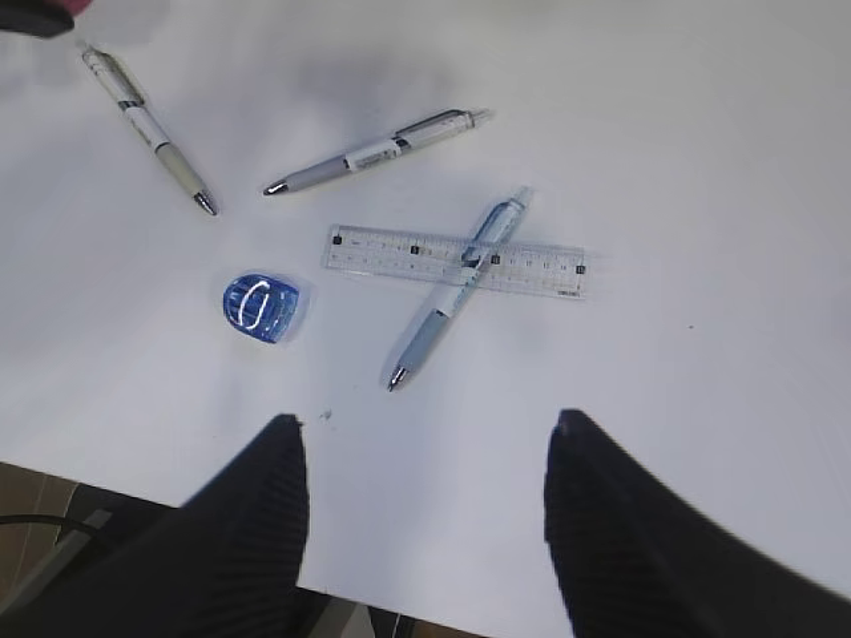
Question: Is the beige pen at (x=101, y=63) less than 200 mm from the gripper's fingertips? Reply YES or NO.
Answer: NO

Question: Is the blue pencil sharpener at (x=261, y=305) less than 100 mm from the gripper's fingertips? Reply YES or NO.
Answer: NO

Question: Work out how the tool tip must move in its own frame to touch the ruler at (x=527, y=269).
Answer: right 68 mm; down 76 mm; forward 263 mm

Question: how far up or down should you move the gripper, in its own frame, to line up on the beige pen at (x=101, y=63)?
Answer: up 34 mm

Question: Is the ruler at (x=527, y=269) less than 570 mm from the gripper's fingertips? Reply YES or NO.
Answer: YES

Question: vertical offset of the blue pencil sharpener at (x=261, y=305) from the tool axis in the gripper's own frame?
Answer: down 91 mm

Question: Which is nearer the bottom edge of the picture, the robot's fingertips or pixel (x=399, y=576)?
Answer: pixel (x=399, y=576)

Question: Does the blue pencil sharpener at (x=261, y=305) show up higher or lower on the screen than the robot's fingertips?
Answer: higher

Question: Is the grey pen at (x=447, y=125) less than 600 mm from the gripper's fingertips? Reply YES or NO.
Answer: YES

